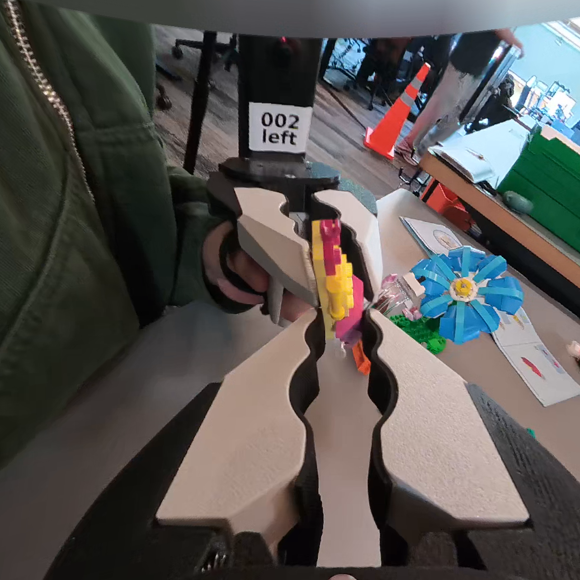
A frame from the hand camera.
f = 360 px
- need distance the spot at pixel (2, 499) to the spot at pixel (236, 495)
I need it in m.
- Roughly 0.194 metres.
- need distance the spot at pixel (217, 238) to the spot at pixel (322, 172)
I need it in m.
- Roughly 0.083 metres.
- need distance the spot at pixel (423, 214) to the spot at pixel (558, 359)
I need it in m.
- Roughly 0.361 metres.
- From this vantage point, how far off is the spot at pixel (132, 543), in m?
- About 0.060 metres from the camera.
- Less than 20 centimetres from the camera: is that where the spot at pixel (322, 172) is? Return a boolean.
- false
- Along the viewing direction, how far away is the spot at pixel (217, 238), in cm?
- It's about 26.8 centimetres away.
